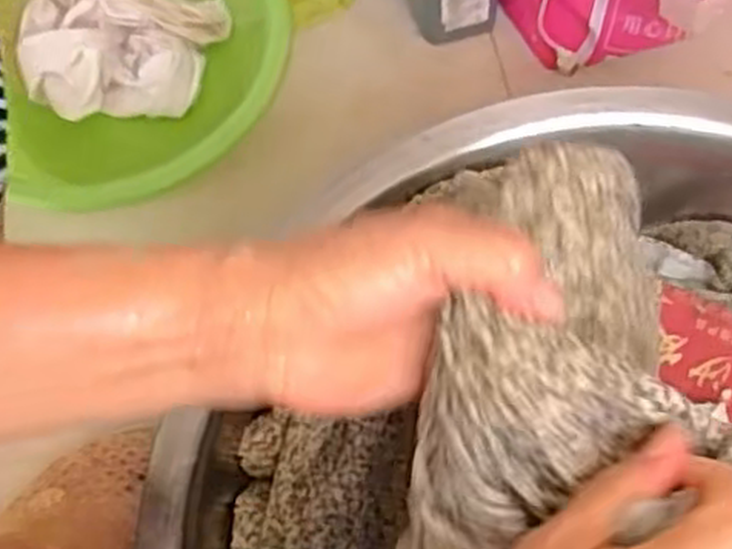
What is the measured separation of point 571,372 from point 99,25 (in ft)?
1.89

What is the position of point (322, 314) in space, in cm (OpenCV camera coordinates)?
(-1.4, 1.4, 32.7)

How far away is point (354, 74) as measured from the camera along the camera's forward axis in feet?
2.63

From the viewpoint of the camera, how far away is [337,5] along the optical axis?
2.626ft

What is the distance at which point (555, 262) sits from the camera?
1.113 feet

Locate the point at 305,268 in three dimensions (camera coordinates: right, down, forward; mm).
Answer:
(-20, -2, 327)

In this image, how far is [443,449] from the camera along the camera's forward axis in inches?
13.22

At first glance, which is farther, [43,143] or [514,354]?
[43,143]

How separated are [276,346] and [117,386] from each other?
0.05 m

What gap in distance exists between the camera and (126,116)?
2.522 feet

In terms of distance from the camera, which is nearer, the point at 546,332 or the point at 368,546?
the point at 546,332

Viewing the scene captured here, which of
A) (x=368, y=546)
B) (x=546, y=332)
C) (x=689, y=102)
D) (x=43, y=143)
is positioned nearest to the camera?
(x=546, y=332)

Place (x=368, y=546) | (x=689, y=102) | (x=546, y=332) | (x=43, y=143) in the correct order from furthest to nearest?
(x=43, y=143) > (x=689, y=102) > (x=368, y=546) > (x=546, y=332)

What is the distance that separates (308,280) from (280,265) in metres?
0.01

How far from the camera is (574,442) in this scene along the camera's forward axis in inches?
12.56

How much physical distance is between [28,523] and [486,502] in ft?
1.25

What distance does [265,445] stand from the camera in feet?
1.79

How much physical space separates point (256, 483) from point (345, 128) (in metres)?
0.33

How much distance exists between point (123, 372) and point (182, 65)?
476 mm

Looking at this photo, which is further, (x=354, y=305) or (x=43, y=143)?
(x=43, y=143)

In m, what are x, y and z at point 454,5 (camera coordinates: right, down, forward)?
(0.071, -0.209, 0.749)

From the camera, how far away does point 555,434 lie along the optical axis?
319 mm

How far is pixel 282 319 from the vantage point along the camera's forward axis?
33.0 cm
